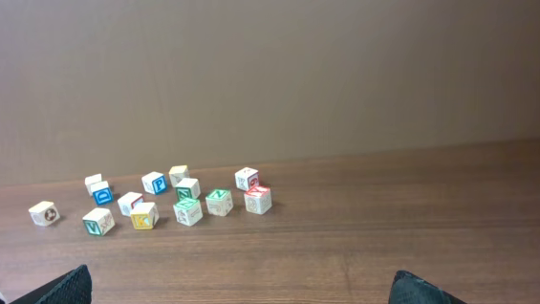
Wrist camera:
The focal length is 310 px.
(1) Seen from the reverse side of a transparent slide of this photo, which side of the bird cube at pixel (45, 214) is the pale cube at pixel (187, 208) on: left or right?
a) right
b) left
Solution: b
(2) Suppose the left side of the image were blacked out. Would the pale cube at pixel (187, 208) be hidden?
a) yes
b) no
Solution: a
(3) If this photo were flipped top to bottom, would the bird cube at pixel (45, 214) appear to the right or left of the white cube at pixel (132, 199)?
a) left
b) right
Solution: a
